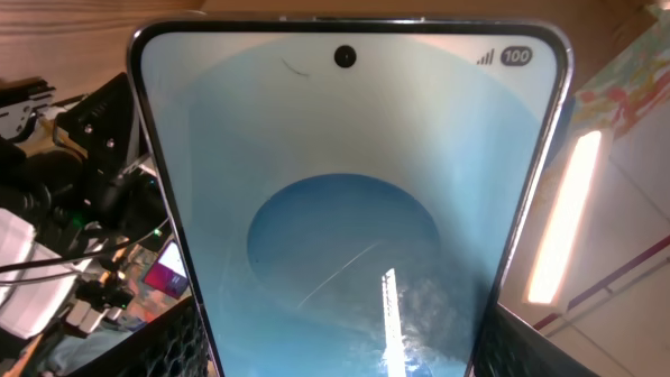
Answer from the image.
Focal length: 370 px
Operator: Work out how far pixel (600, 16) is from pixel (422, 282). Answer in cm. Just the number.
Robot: 90.3
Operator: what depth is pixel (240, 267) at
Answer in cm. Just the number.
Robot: 8.0
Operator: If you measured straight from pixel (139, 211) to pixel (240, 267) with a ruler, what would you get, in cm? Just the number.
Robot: 39.5
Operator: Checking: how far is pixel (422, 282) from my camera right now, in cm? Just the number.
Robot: 8.1
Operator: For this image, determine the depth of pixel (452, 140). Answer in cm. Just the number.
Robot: 6.4
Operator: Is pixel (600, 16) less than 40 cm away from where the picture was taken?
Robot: Nope.
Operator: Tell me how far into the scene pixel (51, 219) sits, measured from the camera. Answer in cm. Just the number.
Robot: 41.4
